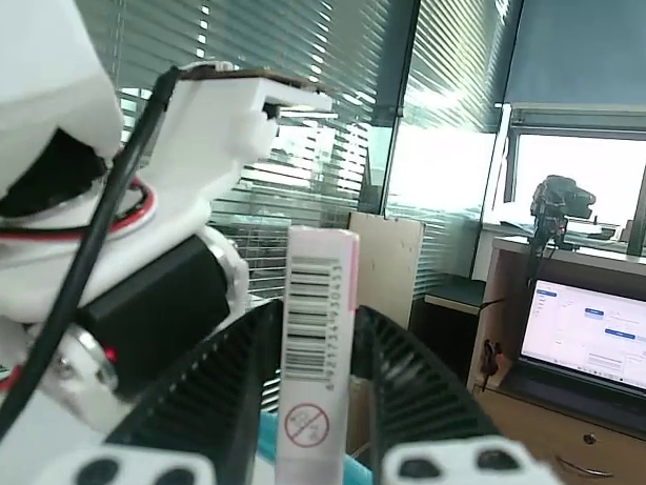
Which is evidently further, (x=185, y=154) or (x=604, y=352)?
(x=604, y=352)

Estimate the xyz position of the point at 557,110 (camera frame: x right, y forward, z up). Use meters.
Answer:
(0.893, 1.836, 0.502)

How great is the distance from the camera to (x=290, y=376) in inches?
4.83

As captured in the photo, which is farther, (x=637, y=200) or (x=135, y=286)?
(x=637, y=200)

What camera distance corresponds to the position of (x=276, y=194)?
97.7cm

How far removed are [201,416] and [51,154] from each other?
6.3 centimetres

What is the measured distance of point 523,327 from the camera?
1.20m

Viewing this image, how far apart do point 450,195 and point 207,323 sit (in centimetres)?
158.4

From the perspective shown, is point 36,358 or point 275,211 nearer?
point 36,358

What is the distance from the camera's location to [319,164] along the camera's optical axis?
1.06 metres

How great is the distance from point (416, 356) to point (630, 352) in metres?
1.22

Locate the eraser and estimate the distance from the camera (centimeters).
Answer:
[321, 278], 12.0 centimeters

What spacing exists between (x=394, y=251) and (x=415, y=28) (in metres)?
0.59

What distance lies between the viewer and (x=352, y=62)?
3.566 ft

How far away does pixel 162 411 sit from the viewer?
88 millimetres

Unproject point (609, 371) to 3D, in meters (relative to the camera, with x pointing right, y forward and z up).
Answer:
(0.662, 1.112, -0.299)

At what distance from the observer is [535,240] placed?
1.04 m

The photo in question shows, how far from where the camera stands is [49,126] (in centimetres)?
9.0
